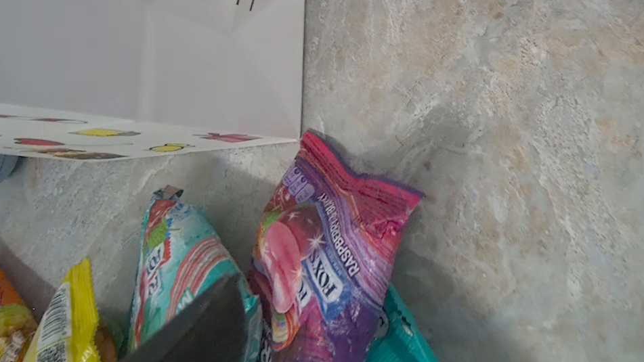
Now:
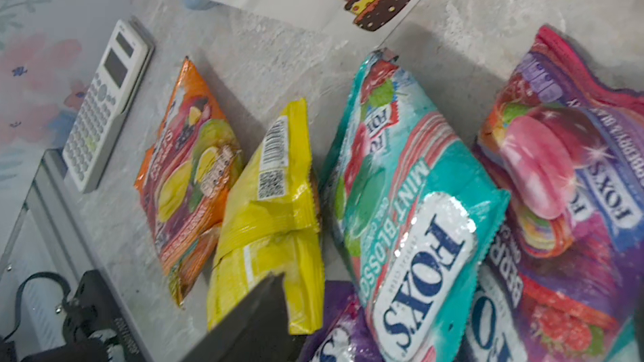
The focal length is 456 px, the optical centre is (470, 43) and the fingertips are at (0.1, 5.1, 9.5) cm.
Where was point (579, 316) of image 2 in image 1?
out of view
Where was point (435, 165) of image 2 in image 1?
[197, 291]
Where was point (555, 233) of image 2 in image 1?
[288, 323]
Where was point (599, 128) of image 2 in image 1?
[322, 218]
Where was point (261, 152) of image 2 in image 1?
[40, 329]
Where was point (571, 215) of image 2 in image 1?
[298, 303]
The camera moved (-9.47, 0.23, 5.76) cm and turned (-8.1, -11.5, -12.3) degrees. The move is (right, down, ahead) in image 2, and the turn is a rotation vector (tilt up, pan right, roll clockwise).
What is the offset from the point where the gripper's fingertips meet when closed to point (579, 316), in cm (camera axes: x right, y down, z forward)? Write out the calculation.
Same point in image 1: out of view, so can't triangulate
Estimated depth ≈ 17.1 cm
Right of the camera ≈ 4.1 cm
Down from the camera ≈ 9.6 cm
From the fingertips = (right, down, depth) − fingertips = (4.1, 9.6, 17.1) − (0.1, 5.1, 9.5) = (4.0, 4.5, 7.6) cm
Is that point where the fingertips would close? no
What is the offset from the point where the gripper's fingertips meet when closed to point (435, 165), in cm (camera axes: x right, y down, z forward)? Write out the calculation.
Same point in image 1: (197, 291)
Lens distortion: small
Corrected for the turn = (197, 291) rotated by (8.1, 11.5, 12.3) degrees = (287, 150)
Shift in x = 287 − 435 = -148 px
Pixels from centre = 287 − 470 = -183 px
Depth = (focal length × move right − pixels from centre × move ahead) ÷ shift = (456 × (-9.47) − (-183) × 5.76) ÷ (-148) = (-4318.32 − (-1054.08)) ÷ (-148) = -3264.24 ÷ (-148) = 22.1 cm
Right of the camera ≈ -1.7 cm
Down from the camera ≈ 5.5 cm
From the fingertips = (right, down, depth) − fingertips = (-1.7, 5.5, 22.1) − (0.1, 5.1, 9.5) = (-1.8, 0.4, 12.6) cm
Is that point where the fingertips would close? no
